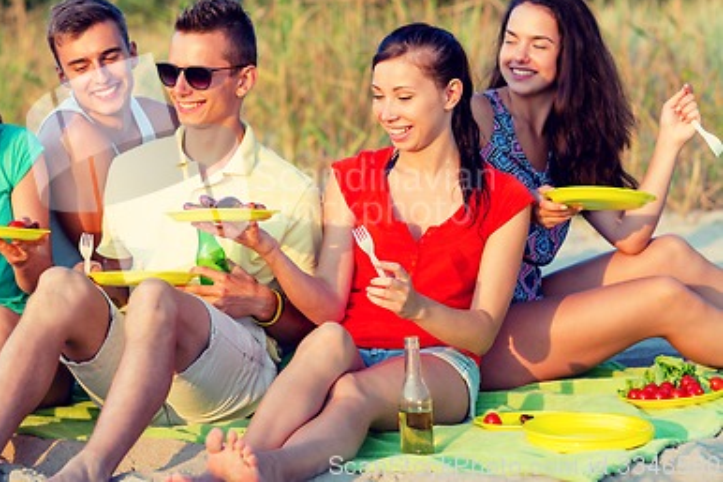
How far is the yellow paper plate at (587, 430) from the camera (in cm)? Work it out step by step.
Opposite edges: (523, 431), (653, 431)
Actual size ≈ 36.4 cm
Size in pixels = 653 − 523 = 130 px
Focal length ≈ 1280 px
Depth = focal length × actual size / size in pixels = 1280 × 36.4 / 130 = 358.4 cm
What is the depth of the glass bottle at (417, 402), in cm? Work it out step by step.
Opposite edges: (416, 337), (415, 454)
Actual size ≈ 31.8 cm
Size in pixels = √((416 − 415)² + (454 − 337)²) = 117 px
Depth = focal length × actual size / size in pixels = 1280 × 31.8 / 117 = 347.9 cm
